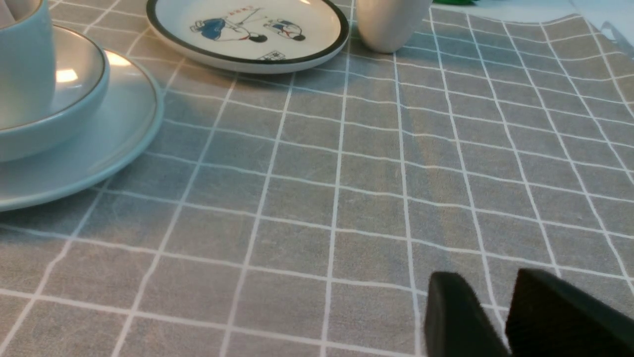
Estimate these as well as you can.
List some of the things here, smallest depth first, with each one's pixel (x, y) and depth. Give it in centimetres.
light blue cup: [27, 81]; 25.4 cm
light blue bowl: [83, 69]; 30.5 cm
light blue plate: [129, 117]; 32.1 cm
white plate with black rim: [261, 36]; 44.3 cm

